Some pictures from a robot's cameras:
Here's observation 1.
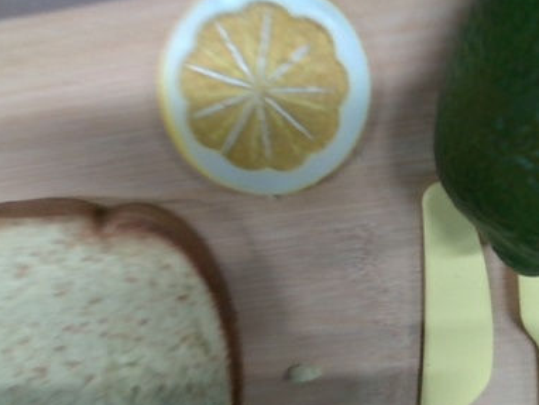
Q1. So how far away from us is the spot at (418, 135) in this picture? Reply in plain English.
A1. Its depth is about 16.1 cm.

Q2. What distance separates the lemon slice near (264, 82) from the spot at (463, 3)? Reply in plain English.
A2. About 5.7 cm, straight-line.

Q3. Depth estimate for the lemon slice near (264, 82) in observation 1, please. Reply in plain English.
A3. Around 15.5 cm.

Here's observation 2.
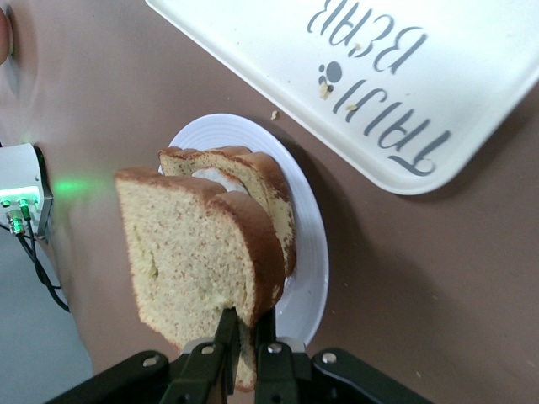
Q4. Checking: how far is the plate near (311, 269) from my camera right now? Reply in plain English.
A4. About 22.5 cm from the camera.

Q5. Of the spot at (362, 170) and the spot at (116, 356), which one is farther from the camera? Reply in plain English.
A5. Probably the spot at (116, 356).

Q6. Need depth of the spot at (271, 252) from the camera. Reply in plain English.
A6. The camera is 13.7 cm from the spot at (271, 252).

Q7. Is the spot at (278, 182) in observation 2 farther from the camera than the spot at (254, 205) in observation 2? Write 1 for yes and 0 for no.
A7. 1

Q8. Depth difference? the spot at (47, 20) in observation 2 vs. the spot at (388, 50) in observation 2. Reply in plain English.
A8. About 40.0 cm further away.

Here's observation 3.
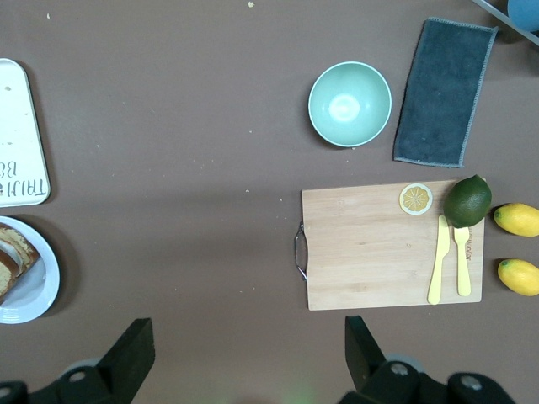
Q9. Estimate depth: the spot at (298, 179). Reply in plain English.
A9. 60.2 cm from the camera.

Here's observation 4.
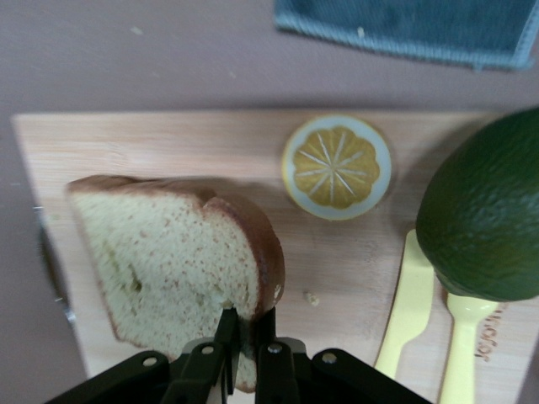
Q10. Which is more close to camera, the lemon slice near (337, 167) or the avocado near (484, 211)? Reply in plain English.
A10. The avocado is nearer the lens.

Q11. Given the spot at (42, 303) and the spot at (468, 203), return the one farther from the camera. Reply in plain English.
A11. The spot at (42, 303) is further away.

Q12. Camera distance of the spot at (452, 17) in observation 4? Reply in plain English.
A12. 15.3 cm or so.

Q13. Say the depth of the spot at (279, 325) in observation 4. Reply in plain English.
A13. The depth is 22.6 cm.

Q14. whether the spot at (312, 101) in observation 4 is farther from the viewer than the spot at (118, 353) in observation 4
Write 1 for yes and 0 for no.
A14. 0

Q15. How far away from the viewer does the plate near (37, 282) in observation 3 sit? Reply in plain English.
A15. Depth: 64.6 cm.

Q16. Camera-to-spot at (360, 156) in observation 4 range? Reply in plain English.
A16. The camera is 17.3 cm from the spot at (360, 156) in observation 4.

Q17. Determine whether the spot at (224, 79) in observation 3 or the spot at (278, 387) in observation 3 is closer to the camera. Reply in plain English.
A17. Going with the spot at (224, 79) in observation 3.

